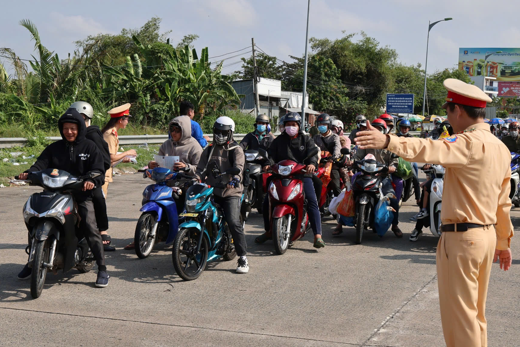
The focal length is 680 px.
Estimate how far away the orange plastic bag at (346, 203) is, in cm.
975.0
